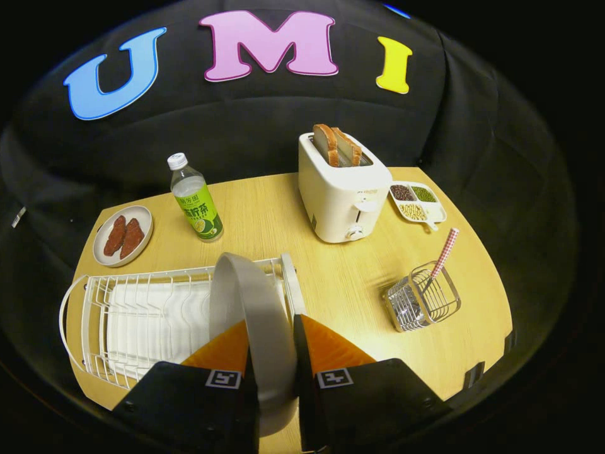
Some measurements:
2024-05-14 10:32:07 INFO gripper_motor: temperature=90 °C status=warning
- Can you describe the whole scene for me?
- A gripper is holding a pale, round dish-like object over a light wooden table, next to a white wire rack. Other things on the table include a toaster, a drink bottle, a plate of brown food, a divided dish and a small wire basket. Behind the table is a dark cloth backdrop with big colourful letters on it.
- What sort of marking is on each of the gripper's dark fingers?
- Each finger has a small square black-and-white marker on it.
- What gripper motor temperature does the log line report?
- The log line reports a gripper motor temperature of 90 °C.
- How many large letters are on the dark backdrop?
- There are three large letters on the backdrop.
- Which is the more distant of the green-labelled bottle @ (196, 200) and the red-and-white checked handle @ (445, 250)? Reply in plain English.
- The green-labelled bottle is further away.
